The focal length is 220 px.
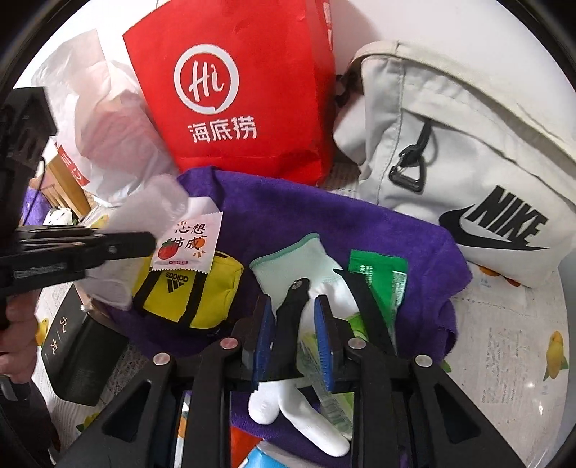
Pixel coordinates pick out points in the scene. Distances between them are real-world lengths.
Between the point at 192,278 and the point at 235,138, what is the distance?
0.526ft

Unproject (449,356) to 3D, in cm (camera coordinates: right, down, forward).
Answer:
(13.4, 9.5, 13.6)

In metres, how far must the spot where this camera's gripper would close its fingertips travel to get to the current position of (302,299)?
0.03

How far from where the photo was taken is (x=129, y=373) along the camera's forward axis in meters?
0.15

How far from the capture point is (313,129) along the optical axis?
0.20 m

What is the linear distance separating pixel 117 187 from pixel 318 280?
33.4 centimetres

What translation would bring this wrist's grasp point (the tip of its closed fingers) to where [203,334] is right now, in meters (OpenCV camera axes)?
(-0.070, 0.032, 0.022)

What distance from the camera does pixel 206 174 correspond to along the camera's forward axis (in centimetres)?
25.8

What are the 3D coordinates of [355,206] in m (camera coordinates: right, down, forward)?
(0.060, -0.037, 0.204)

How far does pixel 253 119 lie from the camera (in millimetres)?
201

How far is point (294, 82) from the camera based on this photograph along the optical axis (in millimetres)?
162

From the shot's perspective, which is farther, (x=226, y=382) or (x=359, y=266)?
(x=359, y=266)

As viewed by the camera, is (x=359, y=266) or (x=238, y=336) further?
(x=359, y=266)

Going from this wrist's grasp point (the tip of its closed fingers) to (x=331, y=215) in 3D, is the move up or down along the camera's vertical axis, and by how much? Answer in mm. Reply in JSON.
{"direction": "up", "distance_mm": 66}

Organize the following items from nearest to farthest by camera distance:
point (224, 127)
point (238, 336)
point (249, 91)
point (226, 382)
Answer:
point (226, 382) → point (238, 336) → point (249, 91) → point (224, 127)

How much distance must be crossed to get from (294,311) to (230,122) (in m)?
0.20

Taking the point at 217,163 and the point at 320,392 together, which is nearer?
the point at 320,392

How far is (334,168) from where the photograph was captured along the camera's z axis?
0.30m

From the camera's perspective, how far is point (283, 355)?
12.0 cm

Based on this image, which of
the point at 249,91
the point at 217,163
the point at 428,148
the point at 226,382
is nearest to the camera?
the point at 226,382

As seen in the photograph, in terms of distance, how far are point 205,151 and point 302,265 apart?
0.641ft

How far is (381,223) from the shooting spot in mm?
197

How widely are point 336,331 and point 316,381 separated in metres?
0.04

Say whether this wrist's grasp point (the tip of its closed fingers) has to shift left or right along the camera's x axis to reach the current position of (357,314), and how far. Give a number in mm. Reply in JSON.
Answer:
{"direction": "right", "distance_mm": 42}

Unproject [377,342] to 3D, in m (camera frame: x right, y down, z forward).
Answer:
(0.054, 0.062, 0.123)

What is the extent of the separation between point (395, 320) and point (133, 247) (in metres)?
0.21

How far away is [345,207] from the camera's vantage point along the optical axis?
208mm
